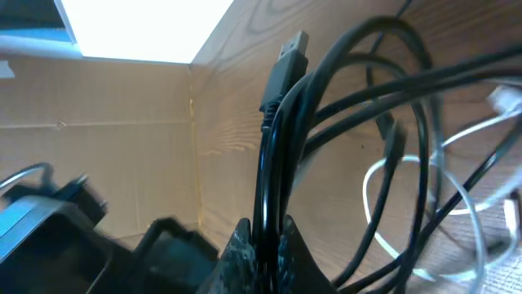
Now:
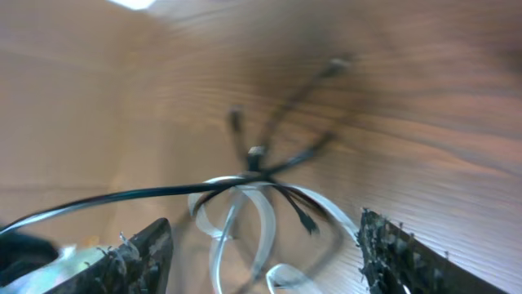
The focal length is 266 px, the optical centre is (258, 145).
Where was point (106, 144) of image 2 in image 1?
[187, 185]
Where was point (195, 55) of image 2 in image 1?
[248, 86]
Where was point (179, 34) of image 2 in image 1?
[230, 73]
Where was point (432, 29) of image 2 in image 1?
out of view
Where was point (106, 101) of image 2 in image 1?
[179, 148]
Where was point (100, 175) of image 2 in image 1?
[188, 214]
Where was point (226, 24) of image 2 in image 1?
[270, 51]
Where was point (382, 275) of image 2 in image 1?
on the gripper
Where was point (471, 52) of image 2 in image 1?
out of view
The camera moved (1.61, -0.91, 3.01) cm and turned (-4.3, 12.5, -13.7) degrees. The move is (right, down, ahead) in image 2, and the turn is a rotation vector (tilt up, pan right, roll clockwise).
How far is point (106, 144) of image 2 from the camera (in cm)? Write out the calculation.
Match in image 1: (187, 185)
Lens distortion: small
With the camera's turn undone = (187, 185) rotated by (4.3, -12.5, 13.7) degrees = (115, 141)
Parallax in x = 115 - 106 = 9 px, too small to triangulate
Depth by eye ≈ 88.1 cm
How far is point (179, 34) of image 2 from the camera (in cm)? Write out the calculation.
Match in image 1: (230, 73)
Lens distortion: small
With the camera's turn undone = (230, 73) rotated by (4.3, -12.5, 13.7) degrees = (190, 36)
Parallax in x = 190 - 179 = 11 px
Pixels from centre = 190 - 258 = -68 px
Depth = (focal length × move right - pixels from centre × move ahead) / parallax = (266 × 1.61 - (-68) × 3.01) / 11 = (428.26 - (-204.68)) / 11 = 632.94 / 11 = 57.5 cm
